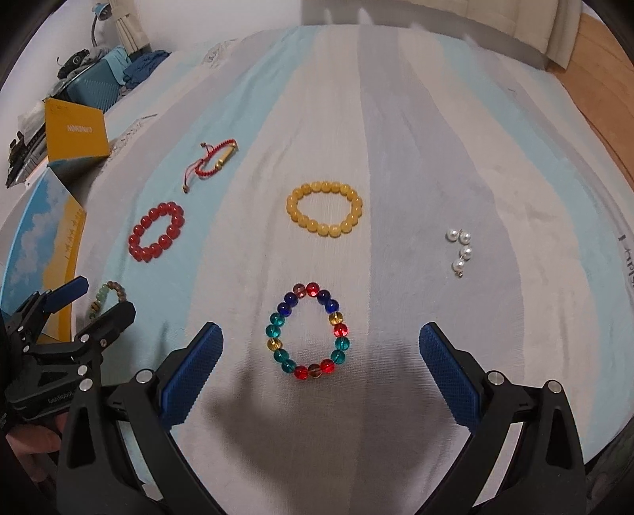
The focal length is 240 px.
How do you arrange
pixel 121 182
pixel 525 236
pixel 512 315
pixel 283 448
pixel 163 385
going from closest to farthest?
pixel 163 385 < pixel 283 448 < pixel 512 315 < pixel 525 236 < pixel 121 182

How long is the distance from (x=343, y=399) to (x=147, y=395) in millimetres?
130

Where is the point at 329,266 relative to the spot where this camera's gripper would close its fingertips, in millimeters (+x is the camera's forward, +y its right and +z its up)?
(65, 4, 30)

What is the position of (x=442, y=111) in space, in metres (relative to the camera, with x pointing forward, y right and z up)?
(0.331, 0.205, 0.254)

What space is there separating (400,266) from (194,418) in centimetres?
20.7

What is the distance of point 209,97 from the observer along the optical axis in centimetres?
40.5

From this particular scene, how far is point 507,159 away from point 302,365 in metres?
0.380

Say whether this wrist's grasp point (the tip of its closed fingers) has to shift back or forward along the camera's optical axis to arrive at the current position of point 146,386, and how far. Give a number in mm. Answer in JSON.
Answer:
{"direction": "back", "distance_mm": 73}

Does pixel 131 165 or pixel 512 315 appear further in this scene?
pixel 131 165

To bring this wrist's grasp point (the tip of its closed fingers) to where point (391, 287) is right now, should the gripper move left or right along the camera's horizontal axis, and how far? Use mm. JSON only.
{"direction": "right", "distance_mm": 51}

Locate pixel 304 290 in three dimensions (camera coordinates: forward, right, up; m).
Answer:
(0.183, -0.014, -0.024)

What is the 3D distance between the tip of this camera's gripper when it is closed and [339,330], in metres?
0.043

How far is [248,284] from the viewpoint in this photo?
7.47 inches

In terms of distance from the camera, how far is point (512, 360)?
5.81 inches

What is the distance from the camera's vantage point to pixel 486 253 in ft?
0.634

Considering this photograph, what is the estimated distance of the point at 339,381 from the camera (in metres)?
0.154

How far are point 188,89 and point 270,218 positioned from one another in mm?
579

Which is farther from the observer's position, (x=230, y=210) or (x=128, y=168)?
(x=128, y=168)

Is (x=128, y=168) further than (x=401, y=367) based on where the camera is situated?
Yes

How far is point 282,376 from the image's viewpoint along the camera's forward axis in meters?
0.158

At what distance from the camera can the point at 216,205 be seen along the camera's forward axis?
231 millimetres

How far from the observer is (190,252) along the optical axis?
20.6 centimetres

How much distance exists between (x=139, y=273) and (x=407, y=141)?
0.348 meters

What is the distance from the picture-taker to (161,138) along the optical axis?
1.089 ft

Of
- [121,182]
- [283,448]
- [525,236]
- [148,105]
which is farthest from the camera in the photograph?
[148,105]

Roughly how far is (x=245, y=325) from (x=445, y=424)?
6.73 inches

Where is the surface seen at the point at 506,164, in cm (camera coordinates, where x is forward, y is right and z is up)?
(25.9, 26.3, 13.4)
